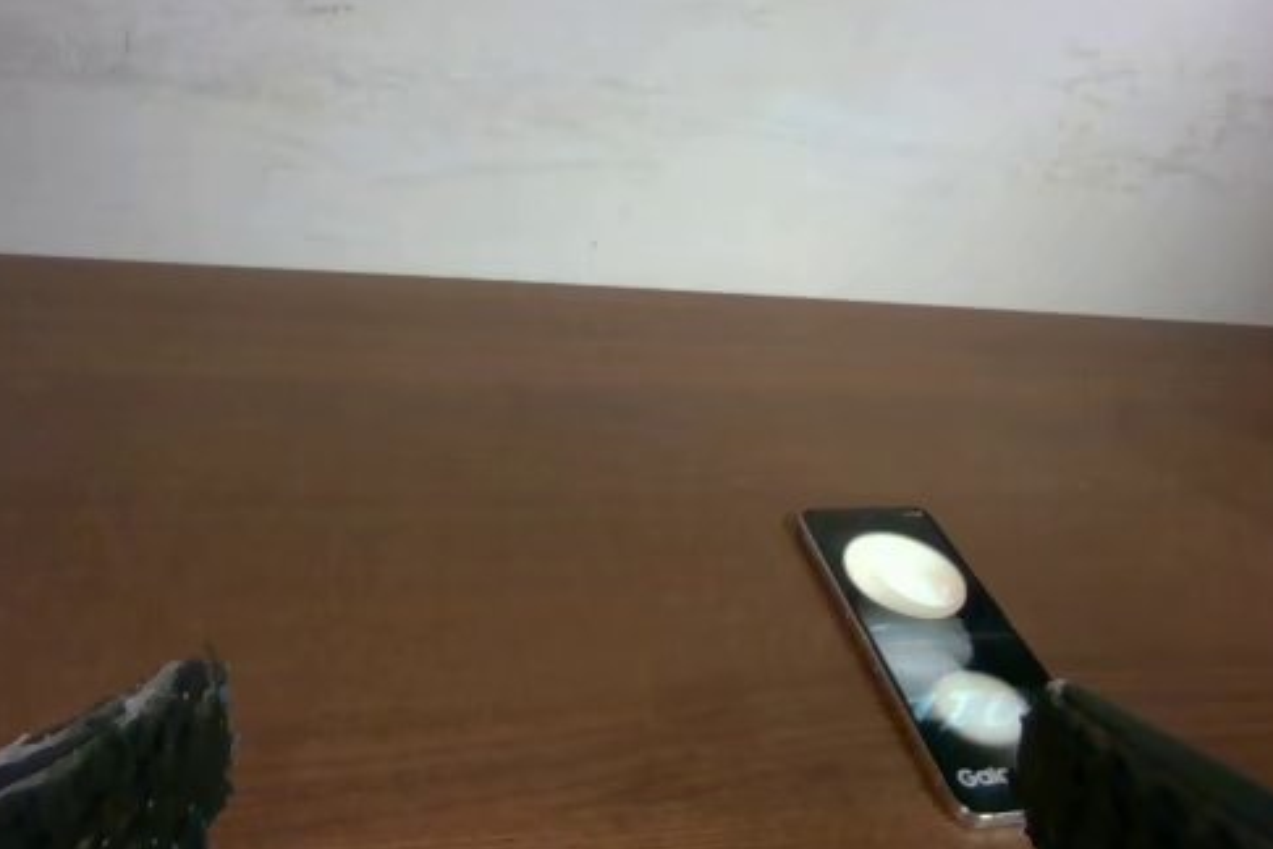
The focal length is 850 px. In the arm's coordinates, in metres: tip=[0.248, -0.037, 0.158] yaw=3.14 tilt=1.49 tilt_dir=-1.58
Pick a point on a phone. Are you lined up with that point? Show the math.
Phone: pixel (957, 666)
Spot straight below the gripper: below the picture
Error right in the picture ≈ 0.151 m
Error up in the picture ≈ 0.179 m
Picture right, in the arm's axes = (cos(yaw), sin(yaw)) = (cos(3.14), sin(3.14)) = (-1.000, 0.002)
Picture up, in the arm's axes = (-sin(yaw), cos(yaw)) = (-0.002, -1.000)
Move = error right · picture right + error up · picture up = 0.151 · (-1.000, 0.002) + 0.179 · (-0.002, -1.000) = (-0.151, -0.179) m
Target = tip + move = (0.248, -0.037) + (-0.151, -0.179) = (0.097, -0.216) m
Distance to move = √((-0.151)² + (-0.179)²) = 0.234 m
Lined up (within 0.02 m)? 0.234 ≥ 0.02, so no
